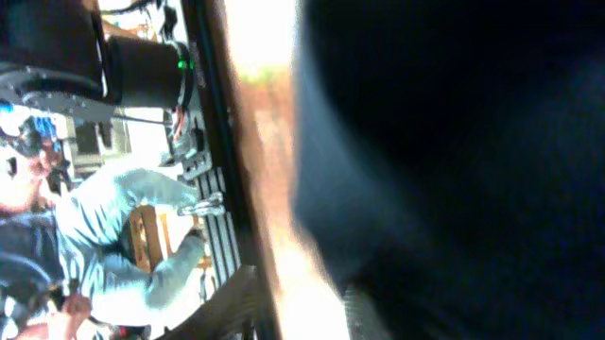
Horizontally, the navy garment at pixel (475, 64) is offset from the gripper to the right.
In the pointing direction, the distance still to close between the jaws and the navy garment at pixel (475, 64) is 0.056 m.
